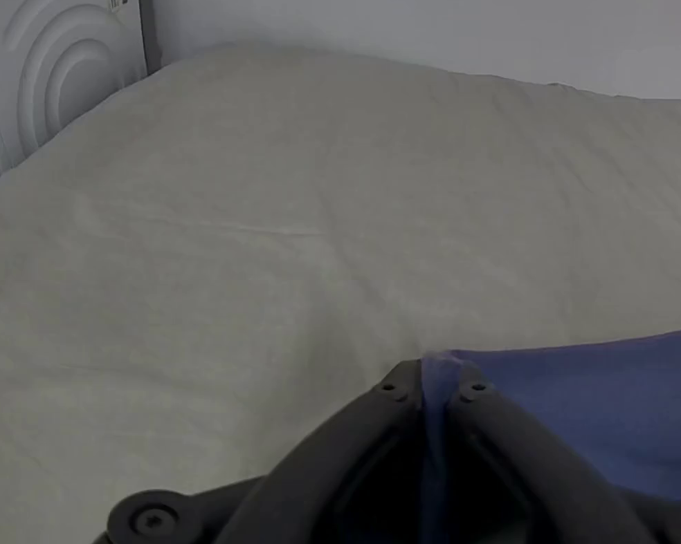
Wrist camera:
Question: So how far away from us is the spot at pixel [463, 94] in this picture in meters? Number only.
Answer: 0.696

Question: In three-dimensional space, how far apart are the spot at pixel [261, 464] and the spot at pixel [369, 209] in meters? Number only.
Answer: 0.279

Question: What's the z-distance of the spot at pixel [261, 464] from the camera in meters? Number only.
Answer: 0.248

Question: is the spot at pixel [563, 246] further away than 0.8 m from cam
Answer: No

